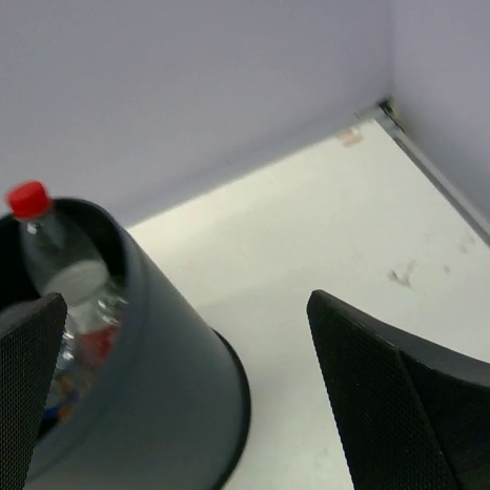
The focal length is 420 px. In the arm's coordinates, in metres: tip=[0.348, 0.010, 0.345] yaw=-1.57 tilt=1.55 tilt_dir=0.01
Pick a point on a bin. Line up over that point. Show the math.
Bin: at (162, 422)
Where the gripper would land: (326, 463)
Error right in the picture ~ -0.090 m
Error up in the picture ~ 0.005 m
Picture right, in the arm's axes = (cos(yaw), sin(yaw)) = (cos(-1.57), sin(-1.57)) = (0.001, -1.000)
Picture up, in the arm's axes = (-sin(yaw), cos(yaw)) = (1.000, 0.001)
Move = error right * picture right + error up * picture up = -0.090 * (0.001, -1.000) + 0.005 * (1.000, 0.001) = (0.005, 0.090) m
Goal = tip + move = (0.348, 0.010) + (0.005, 0.090) = (0.353, 0.100) m
Distance to move = sqrt(0.005**2 + 0.090**2) = 0.090 m
Lined up before the move (within 0.02 m)? 0.090 >= 0.02, so no
